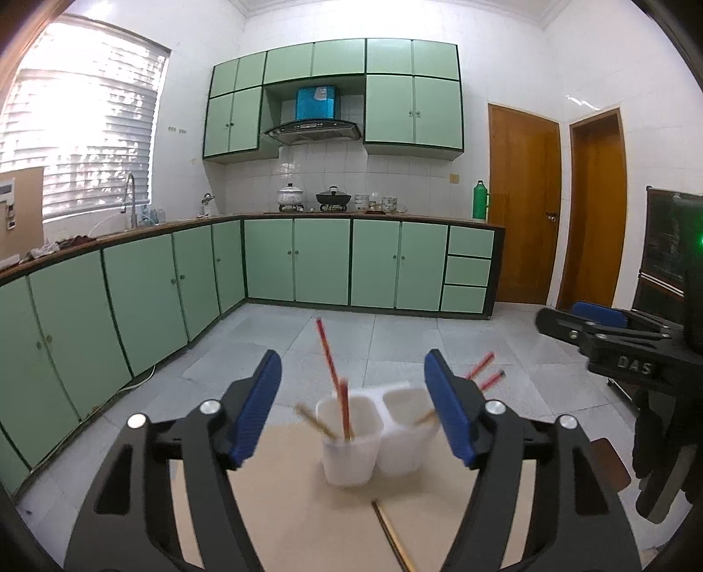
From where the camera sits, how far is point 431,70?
1.576 meters

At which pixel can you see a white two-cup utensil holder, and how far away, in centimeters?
(373, 433), 26.4 centimeters

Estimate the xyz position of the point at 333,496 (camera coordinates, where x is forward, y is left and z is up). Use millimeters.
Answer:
(272, 25, -267)

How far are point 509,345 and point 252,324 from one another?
1864 mm

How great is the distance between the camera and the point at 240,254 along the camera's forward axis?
7.027 feet

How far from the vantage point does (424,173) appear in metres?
2.268

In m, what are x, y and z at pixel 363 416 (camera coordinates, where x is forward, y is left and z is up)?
(0.298, -0.012, -0.152)

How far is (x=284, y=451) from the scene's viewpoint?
13.47 inches

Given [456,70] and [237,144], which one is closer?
[456,70]

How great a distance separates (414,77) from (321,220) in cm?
141.8

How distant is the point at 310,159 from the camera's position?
7.784 ft

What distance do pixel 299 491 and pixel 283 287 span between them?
2.029m

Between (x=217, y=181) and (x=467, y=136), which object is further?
(x=217, y=181)

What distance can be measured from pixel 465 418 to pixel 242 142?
2526 mm

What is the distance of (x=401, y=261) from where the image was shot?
200.3cm

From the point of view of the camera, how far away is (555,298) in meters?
2.324

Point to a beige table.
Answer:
(307, 527)

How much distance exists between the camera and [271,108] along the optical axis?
2.034 m

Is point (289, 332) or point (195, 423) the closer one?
point (195, 423)
